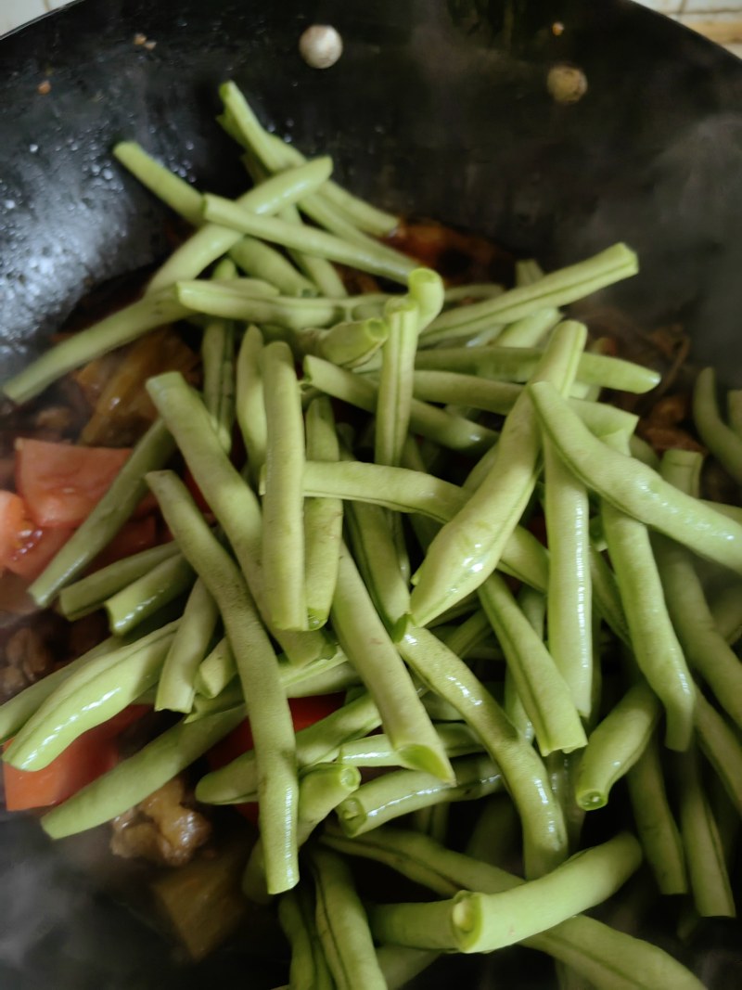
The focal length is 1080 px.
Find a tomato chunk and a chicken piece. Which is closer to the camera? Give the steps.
Tomato chunk: pixel (63, 479), depth ≈ 31.6 cm
Chicken piece: pixel (161, 828), depth ≈ 27.5 cm
Compare the depths: 27.5 < 31.6
Closer to the camera: chicken piece
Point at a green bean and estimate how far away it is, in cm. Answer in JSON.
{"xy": [251, 676], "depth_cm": 24.7}
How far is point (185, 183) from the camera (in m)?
0.360
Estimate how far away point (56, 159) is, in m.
0.346
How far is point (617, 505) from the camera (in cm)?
25.3
